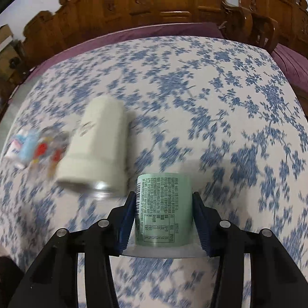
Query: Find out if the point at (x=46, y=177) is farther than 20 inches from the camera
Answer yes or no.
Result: No
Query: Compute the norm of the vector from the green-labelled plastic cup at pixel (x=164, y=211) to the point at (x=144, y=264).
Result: 130 millimetres
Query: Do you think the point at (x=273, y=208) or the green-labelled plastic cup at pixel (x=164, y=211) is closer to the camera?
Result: The green-labelled plastic cup at pixel (x=164, y=211)
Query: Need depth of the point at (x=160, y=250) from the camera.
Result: 85 millimetres
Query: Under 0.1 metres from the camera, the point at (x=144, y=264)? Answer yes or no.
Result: No
